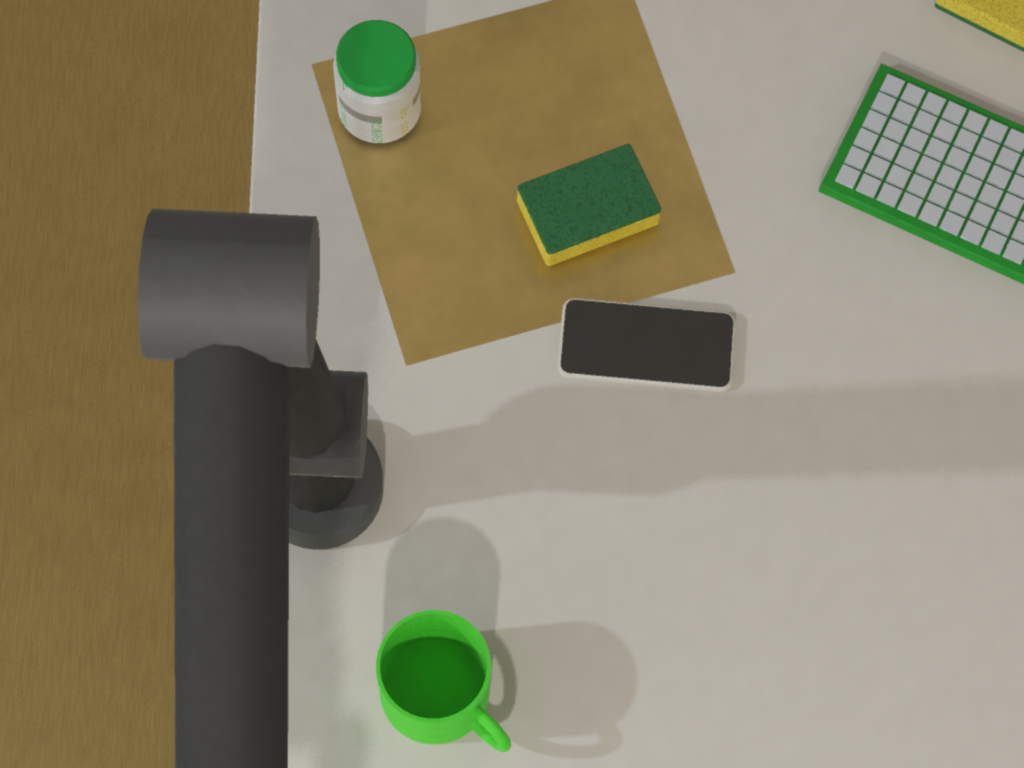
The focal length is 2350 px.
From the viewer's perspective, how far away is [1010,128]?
78.29 inches

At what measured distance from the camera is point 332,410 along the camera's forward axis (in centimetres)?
159.2

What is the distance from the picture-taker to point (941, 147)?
1978 mm

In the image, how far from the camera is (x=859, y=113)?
6.531 ft

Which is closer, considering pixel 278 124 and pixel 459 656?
pixel 459 656

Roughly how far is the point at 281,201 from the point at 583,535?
383 mm

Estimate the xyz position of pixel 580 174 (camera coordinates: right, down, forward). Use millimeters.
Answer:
(57, -174, 1947)

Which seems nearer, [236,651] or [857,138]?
[236,651]

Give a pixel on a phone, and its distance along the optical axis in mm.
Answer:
(647, 345), 1921 mm

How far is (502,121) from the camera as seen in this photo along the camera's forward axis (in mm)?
1997

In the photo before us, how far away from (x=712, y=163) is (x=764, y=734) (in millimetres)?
488

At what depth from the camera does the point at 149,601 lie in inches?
102.47

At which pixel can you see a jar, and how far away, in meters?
(377, 81), 1.897 meters

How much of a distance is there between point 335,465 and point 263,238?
0.532 meters

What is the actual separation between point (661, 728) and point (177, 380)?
728 mm

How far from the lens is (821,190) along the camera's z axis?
6.475 feet

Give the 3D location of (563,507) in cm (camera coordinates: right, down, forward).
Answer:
(4.1, 9.9, 188.2)

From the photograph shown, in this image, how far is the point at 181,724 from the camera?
124.2 centimetres

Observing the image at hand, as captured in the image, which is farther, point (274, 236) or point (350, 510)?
point (350, 510)
